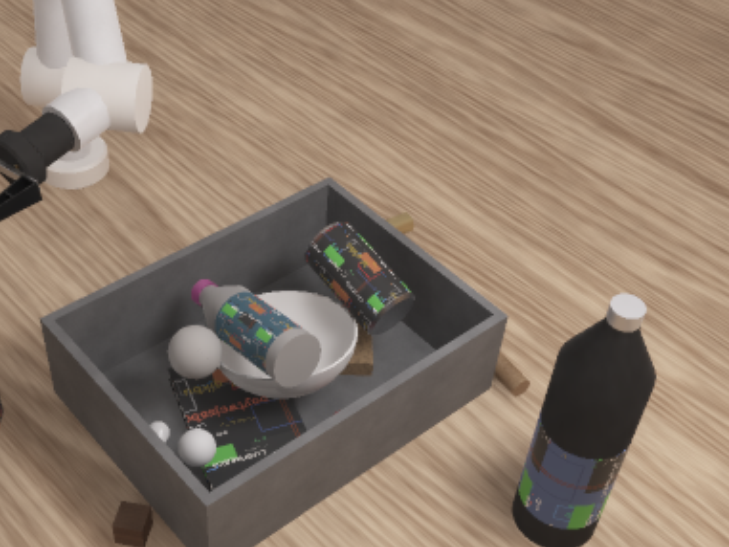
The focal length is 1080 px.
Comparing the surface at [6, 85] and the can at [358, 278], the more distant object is the surface at [6, 85].
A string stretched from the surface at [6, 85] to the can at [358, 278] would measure 0.76 meters.
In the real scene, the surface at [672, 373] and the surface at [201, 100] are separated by 0.80 meters, point to point.
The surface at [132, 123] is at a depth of 1.16 meters.
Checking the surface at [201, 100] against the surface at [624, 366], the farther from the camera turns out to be the surface at [201, 100].
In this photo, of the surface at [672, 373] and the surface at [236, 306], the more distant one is the surface at [672, 373].
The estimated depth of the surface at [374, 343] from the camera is 1.29 meters.
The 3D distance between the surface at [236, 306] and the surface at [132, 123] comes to 0.23 meters.
